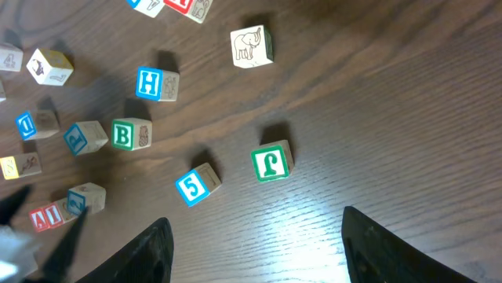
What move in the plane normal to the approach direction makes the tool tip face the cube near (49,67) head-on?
23.4 centimetres to the left, 2.6 centimetres up
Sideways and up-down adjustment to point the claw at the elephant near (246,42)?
0.3 centimetres to the left, 5.6 centimetres up
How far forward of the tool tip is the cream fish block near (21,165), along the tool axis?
around 22.4 centimetres
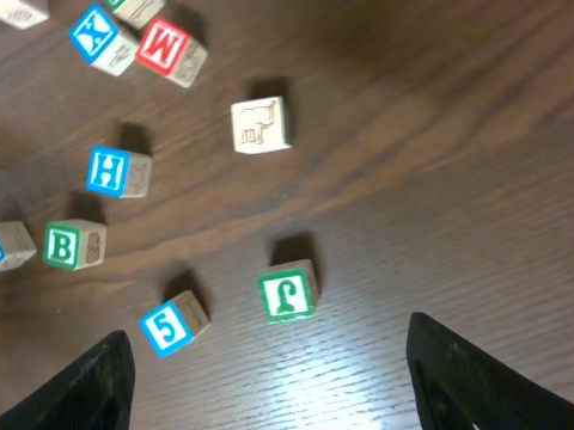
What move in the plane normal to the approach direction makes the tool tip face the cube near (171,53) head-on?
5.5 centimetres to the left, 6.2 centimetres up
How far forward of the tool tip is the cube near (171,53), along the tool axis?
around 19.4 centimetres
